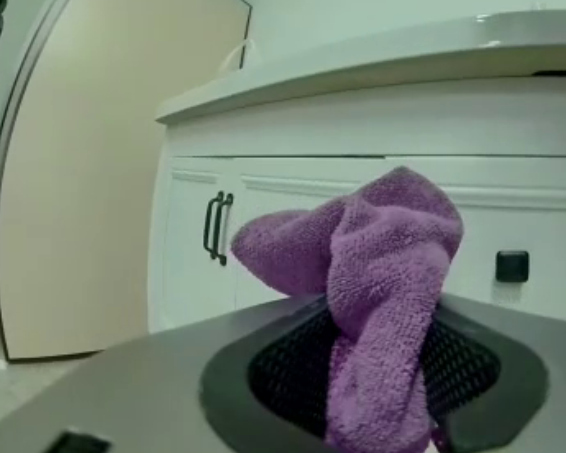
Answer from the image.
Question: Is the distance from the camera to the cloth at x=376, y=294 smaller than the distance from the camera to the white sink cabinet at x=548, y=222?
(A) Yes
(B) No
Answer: A

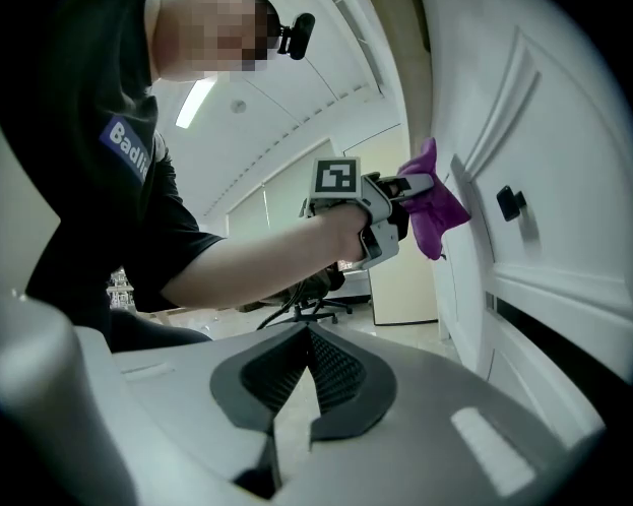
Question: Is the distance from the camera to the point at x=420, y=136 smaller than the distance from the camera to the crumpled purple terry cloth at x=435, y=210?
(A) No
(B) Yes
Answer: A

